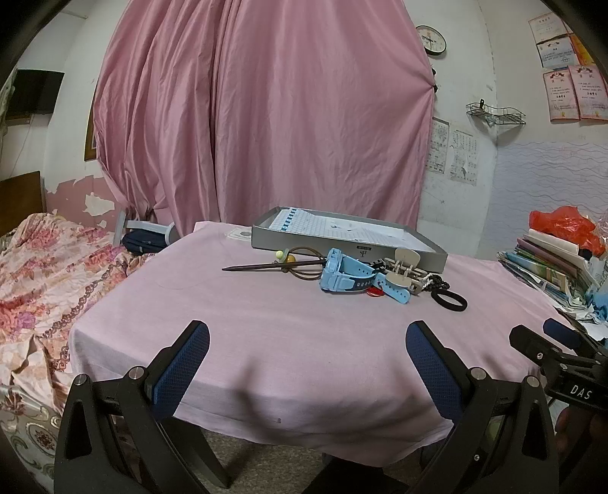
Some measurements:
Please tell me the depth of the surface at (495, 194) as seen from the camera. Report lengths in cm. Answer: 93.1 centimetres
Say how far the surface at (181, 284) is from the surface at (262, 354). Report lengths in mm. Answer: 137 millimetres
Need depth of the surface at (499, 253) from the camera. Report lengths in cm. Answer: 49.9 centimetres
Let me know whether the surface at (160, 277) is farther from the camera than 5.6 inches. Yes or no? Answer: yes
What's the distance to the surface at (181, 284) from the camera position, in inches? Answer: 9.4 inches
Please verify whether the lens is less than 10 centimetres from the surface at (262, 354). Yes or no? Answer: no
